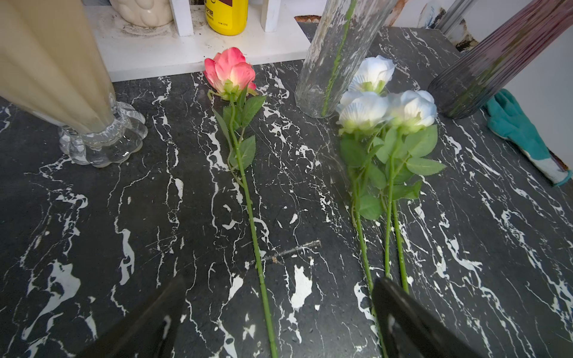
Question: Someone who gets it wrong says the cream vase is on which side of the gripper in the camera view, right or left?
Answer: Right.

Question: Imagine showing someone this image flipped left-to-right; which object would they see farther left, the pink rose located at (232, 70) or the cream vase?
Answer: The pink rose.

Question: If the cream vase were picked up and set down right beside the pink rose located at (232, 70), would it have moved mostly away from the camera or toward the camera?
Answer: Away from the camera.

